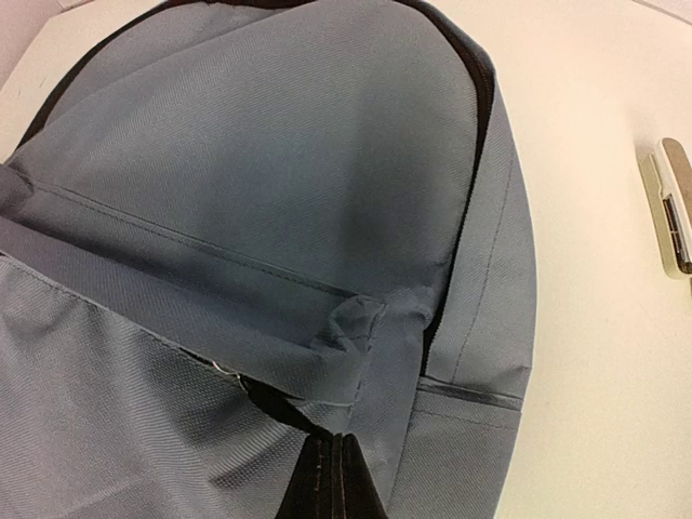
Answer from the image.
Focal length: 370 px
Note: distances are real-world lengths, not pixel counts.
A straight line from the point at (x=469, y=15) to the point at (x=257, y=43) would be 0.237 m long.
Of the point at (x=257, y=43) and the point at (x=81, y=38), the shallower in depth is the point at (x=257, y=43).
When the point at (x=145, y=376) and the point at (x=469, y=15) are compared by camera distance, the farther is the point at (x=469, y=15).
From where the picture was taken, the point at (x=92, y=198) is about 0.163 m away.
The picture puts the point at (x=293, y=155) at a depth of 0.172 m.
The distance between the lens and the point at (x=225, y=250) is 0.161 m.
A string stretched from the point at (x=92, y=198) to the point at (x=145, y=376) would measure 0.095 m.
